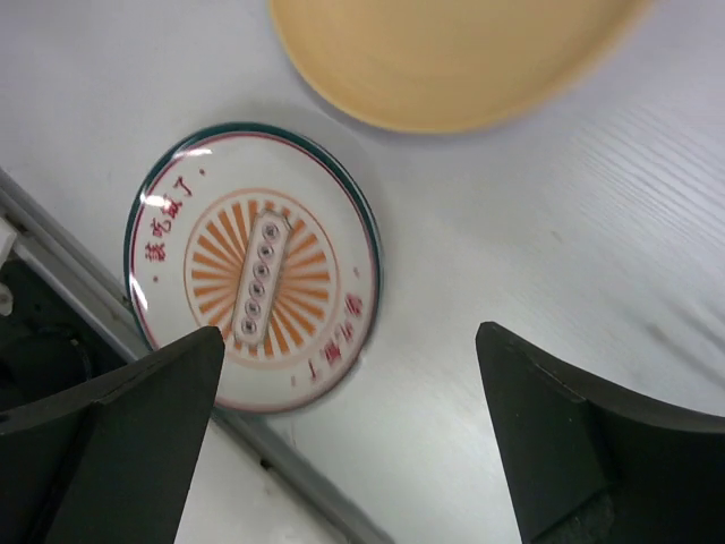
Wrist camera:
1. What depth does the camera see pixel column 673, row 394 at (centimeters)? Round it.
24 cm.
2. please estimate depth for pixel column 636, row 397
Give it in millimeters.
83 mm.
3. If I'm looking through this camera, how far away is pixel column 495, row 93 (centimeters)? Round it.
22 cm.
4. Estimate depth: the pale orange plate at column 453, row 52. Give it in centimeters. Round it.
24 cm.
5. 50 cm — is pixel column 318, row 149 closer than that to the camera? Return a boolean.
True
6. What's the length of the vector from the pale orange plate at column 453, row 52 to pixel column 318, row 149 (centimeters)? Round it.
9 cm.
